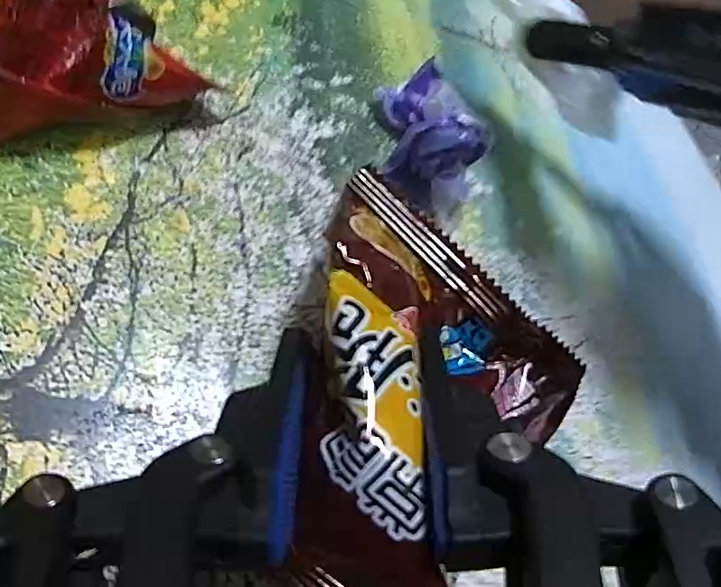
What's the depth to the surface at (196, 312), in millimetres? 150 millimetres.
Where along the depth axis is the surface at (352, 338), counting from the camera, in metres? Its depth is about 0.110 metres.
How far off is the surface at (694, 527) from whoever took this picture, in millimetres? The camera is 63 millimetres from the surface at (694, 527).
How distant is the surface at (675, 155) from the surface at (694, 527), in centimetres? They're about 37.7 centimetres apart.
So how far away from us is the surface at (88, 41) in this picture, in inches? Depth: 5.5 inches.
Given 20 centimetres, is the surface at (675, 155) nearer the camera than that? no
